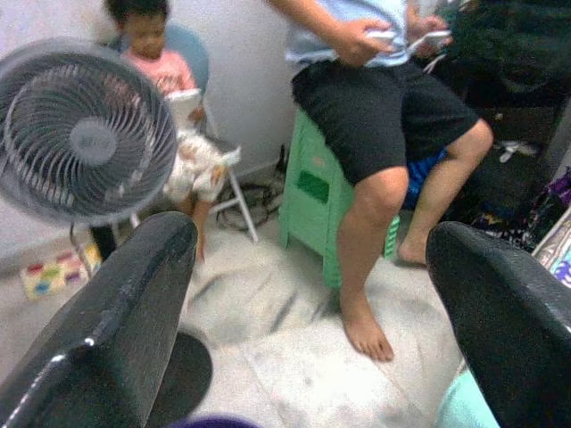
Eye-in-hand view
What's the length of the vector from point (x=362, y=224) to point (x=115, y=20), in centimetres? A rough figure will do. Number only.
92
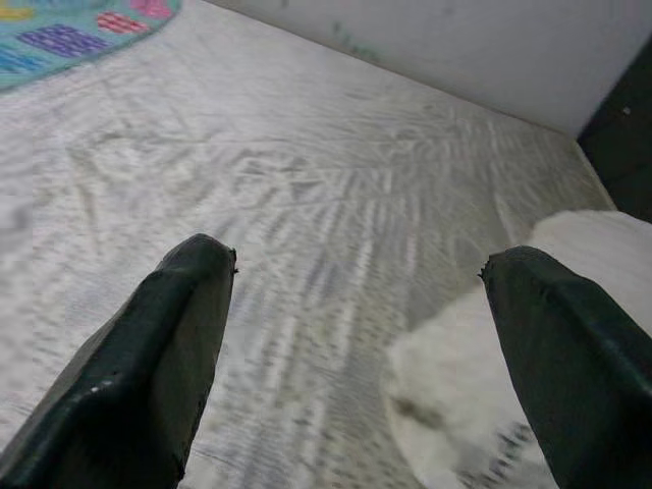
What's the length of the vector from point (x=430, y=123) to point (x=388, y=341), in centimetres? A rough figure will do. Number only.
74
